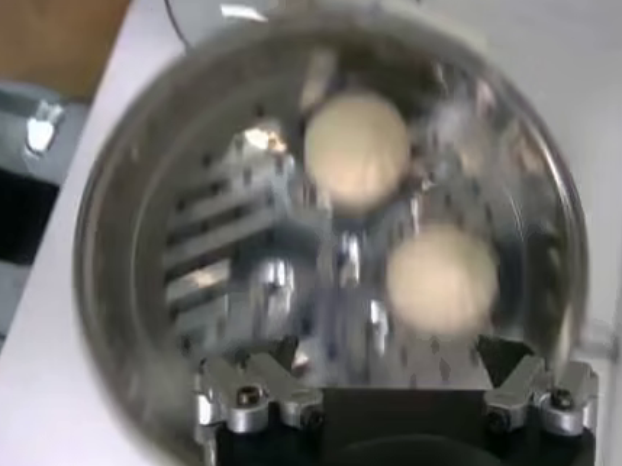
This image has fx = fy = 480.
Q: If I'm looking through this camera, how far away is the spot at pixel x=274, y=23? No need to be exact. Write numbers in words.
A: thirty centimetres
Q: Which lies at a shorter distance from the camera: the spot at pixel x=186, y=348 or the spot at pixel x=528, y=414?
A: the spot at pixel x=528, y=414
Q: Check the photo: how much farther is the spot at pixel x=255, y=187 than the spot at pixel x=87, y=297? No need to be exact. Write numbers in words.
A: eight centimetres
Q: Estimate the real-world distance between the spot at pixel x=558, y=447 and the spot at pixel x=87, y=297. No need to be exact. Write numbers in words.
A: twenty-four centimetres
Q: How far from the spot at pixel x=186, y=348 is the spot at pixel x=28, y=390? No need to be exact. Write numbers in words.
A: twenty-three centimetres
Q: Depth reading at the spot at pixel x=28, y=390? No need to be exact. Write numbers in words.
A: forty-seven centimetres
Q: Is it more than 30 centimetres from the camera to the spot at pixel x=558, y=447? Write 1 for yes and 0 for no.
A: 0
